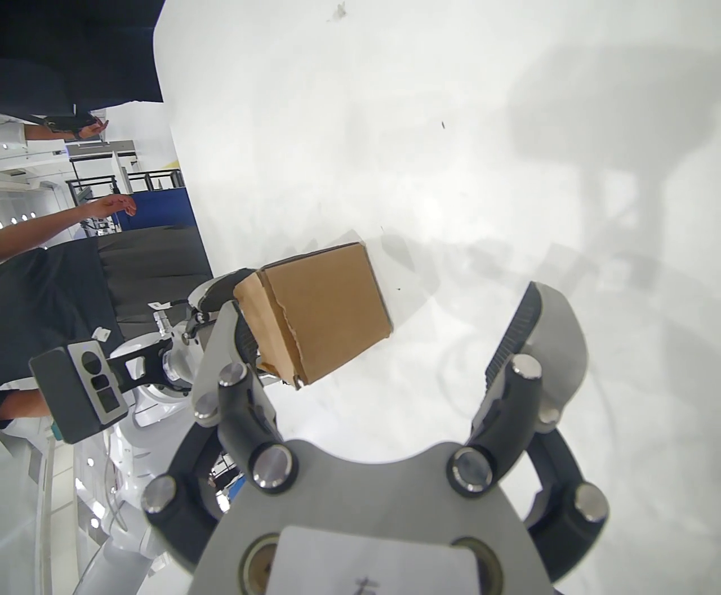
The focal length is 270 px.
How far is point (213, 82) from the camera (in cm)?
31.1
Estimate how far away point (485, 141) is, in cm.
13.2
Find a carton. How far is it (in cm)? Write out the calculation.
Location: (325, 310)
Endpoints: (294, 256), (335, 370)
Size in pixels = √((335 - 294)² + (370 - 256)²) = 121 px
Physical size ≈ 8.4 cm
Distance from the camera = focal length × physical size / size in pixels = 270 × 8.4 / 121 = 18.7 cm
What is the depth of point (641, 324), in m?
0.111
